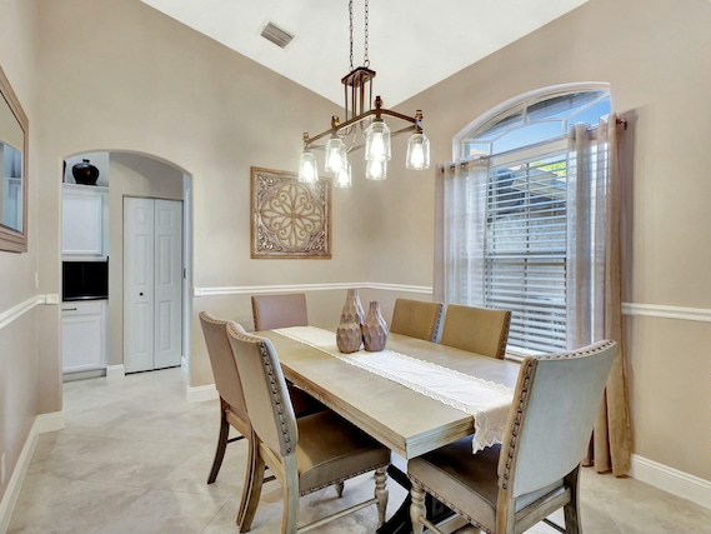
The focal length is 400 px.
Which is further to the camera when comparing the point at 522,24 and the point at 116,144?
the point at 116,144

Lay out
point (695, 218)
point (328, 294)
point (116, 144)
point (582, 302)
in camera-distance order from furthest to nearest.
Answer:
point (328, 294) > point (116, 144) > point (582, 302) > point (695, 218)

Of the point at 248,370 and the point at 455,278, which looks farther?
the point at 455,278

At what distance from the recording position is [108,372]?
14.4 ft

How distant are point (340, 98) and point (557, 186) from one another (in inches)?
97.3

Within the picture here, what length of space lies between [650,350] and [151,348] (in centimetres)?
468

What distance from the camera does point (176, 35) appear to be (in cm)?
356

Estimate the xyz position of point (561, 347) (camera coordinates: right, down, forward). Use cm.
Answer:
(147, 57, 279)

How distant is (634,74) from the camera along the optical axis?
7.56 feet

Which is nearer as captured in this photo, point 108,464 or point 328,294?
point 108,464

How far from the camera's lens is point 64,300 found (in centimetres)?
418

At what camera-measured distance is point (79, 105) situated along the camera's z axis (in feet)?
10.5

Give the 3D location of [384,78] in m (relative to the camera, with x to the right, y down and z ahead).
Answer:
(0.28, -1.78, 3.77)

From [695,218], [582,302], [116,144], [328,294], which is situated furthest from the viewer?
[328,294]

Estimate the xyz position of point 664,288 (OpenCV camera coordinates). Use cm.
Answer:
(173, 12, 219)

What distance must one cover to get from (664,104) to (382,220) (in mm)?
2670

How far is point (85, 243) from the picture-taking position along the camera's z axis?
14.8 feet

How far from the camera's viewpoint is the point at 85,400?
373 cm

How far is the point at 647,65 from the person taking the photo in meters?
2.24

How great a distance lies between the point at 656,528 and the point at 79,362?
4962 mm

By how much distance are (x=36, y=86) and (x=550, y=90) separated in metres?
3.75

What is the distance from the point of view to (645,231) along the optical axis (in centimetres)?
226

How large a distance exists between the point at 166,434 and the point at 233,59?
3.29 meters
